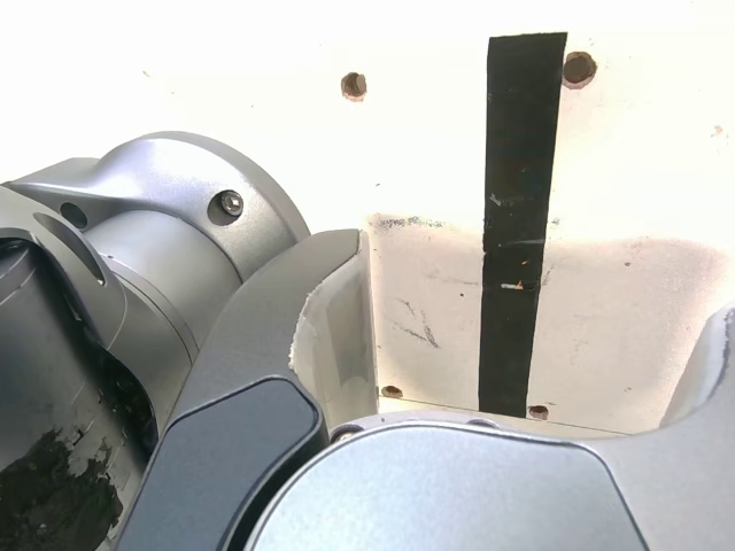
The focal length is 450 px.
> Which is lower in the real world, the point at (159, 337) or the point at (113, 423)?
the point at (159, 337)
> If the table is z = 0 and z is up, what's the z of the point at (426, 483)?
about 4.3 inches
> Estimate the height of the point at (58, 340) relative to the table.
about 3.5 inches
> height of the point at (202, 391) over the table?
about 4.0 inches
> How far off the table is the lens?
about 5.6 inches
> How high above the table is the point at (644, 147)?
about 0.0 inches
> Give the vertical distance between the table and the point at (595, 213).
about 0.0 inches
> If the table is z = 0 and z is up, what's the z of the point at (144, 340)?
about 2.7 inches
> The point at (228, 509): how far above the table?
about 4.6 inches
